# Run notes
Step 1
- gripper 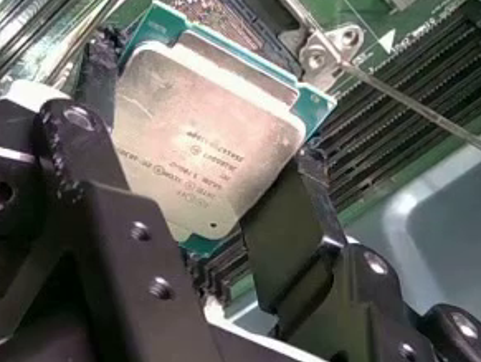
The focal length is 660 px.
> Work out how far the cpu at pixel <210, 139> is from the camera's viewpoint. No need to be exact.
14 cm
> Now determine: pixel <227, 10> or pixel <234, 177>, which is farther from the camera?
pixel <227, 10>
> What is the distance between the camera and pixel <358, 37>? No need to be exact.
22 cm
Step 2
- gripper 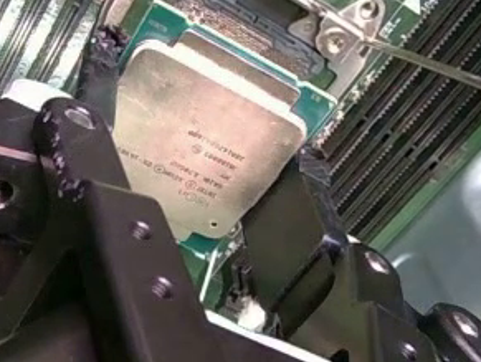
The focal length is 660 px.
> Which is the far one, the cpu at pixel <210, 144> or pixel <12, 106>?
the cpu at pixel <210, 144>
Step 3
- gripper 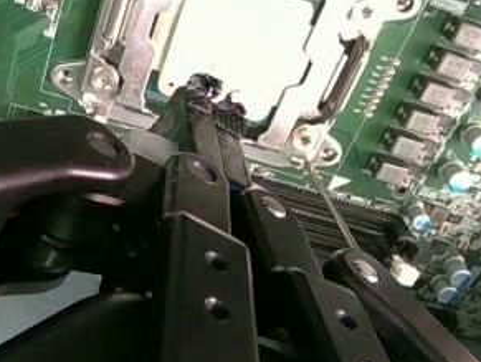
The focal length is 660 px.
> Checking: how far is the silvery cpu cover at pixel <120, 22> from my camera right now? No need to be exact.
20 cm
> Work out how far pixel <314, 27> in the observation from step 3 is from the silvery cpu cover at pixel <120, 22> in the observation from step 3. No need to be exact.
6 cm
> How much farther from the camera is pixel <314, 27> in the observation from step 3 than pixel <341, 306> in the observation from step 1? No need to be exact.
9 cm
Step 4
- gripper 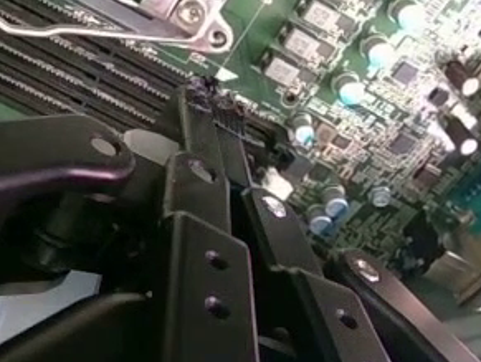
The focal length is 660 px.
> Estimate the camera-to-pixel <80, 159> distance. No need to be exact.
10 cm
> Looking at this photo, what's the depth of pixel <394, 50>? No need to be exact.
21 cm
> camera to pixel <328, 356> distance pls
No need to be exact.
9 cm
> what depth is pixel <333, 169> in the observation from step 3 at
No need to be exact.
24 cm
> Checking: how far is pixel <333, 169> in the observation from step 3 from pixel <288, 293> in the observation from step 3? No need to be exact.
14 cm
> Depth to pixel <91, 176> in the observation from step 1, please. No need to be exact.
10 cm
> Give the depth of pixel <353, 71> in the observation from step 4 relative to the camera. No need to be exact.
22 cm
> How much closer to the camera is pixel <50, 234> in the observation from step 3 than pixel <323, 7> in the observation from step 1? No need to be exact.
11 cm
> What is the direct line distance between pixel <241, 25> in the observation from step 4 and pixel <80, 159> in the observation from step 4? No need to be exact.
12 cm
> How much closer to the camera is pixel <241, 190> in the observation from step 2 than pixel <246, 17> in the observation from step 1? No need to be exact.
6 cm
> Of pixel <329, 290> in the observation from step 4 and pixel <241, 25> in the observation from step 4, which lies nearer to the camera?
pixel <329, 290> in the observation from step 4
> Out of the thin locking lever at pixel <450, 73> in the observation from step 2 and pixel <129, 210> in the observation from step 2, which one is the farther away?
the thin locking lever at pixel <450, 73> in the observation from step 2
